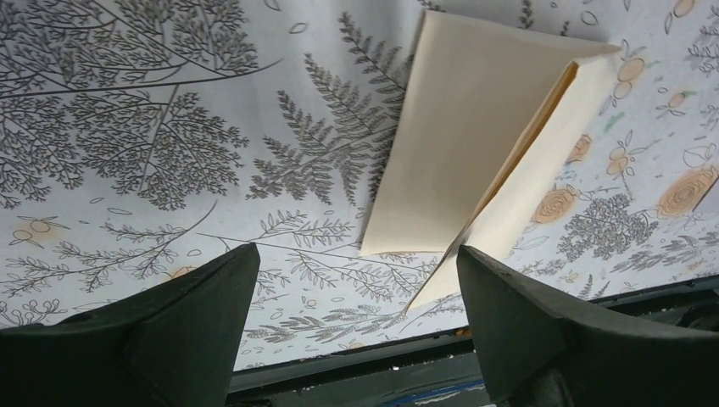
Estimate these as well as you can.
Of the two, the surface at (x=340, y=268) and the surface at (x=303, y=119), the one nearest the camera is the surface at (x=303, y=119).
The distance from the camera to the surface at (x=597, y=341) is 6.2 cm.
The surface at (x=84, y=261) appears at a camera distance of 17.4 cm.
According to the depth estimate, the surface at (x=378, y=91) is 15.4 cm from the camera.
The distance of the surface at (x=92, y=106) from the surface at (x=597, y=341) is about 16.8 cm.
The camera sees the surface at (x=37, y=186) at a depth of 14.7 cm.
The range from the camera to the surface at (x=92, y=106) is 13.3 cm.
